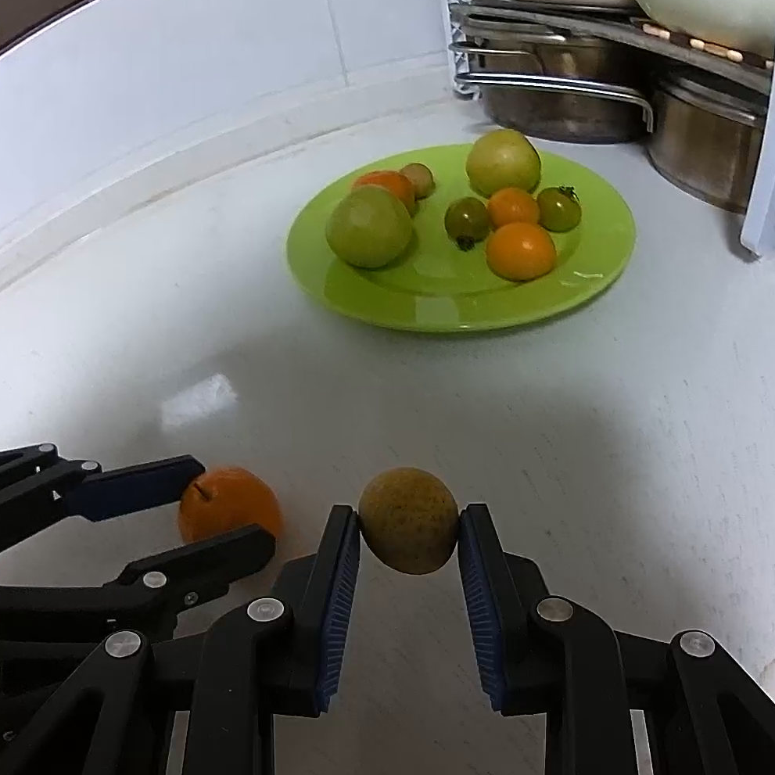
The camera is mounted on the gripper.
### Suppose someone insists the orange @ (520,251) is not closer to the camera than the small yellow-brown fruit @ (407,512). Are they wrong or right?
right

### At a constant speed, which of the small yellow-brown fruit @ (407,512) or the orange @ (520,251) would the camera reach later if heading straight for it?
the orange

